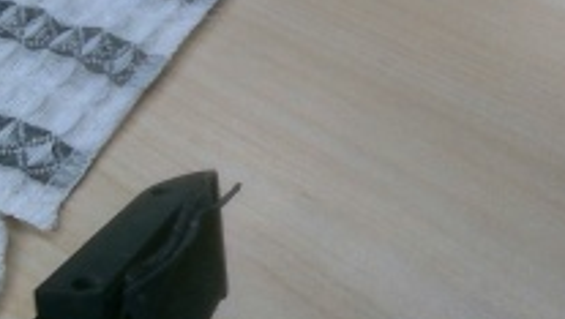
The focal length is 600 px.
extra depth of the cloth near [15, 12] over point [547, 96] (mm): 46
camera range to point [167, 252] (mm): 78
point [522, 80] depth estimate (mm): 156
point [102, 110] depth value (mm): 172
